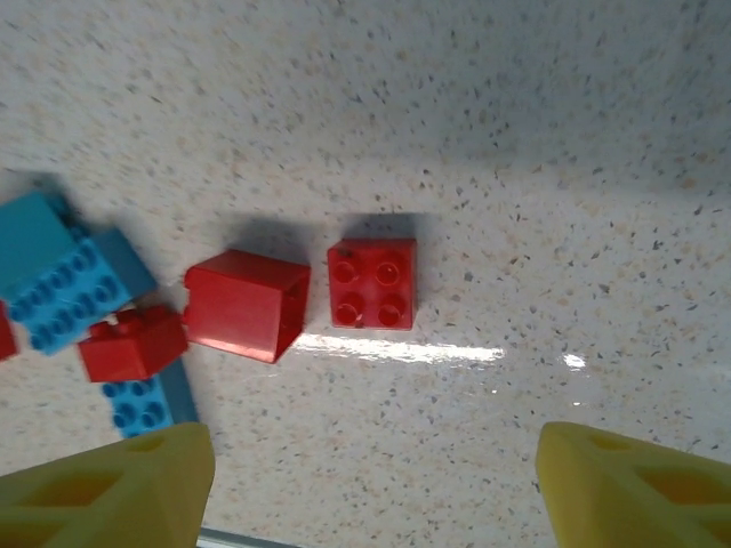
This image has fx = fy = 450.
Operator: On which side of the blue brick at (x=34, y=240), right or left as the camera sees it, should a brace go so it doesn't tip when the gripper pulls it sideways?
Robot: right
Operator: Is the gripper's horizontal pixel coordinate larger or smaller than the red brick at (x=131, y=343)'s, when x is measured from the left edge of the camera image?
Robot: larger
Operator: Would nudging the camera rightward bring the red brick at (x=131, y=343) closer to the middle of the view?
Robot: no
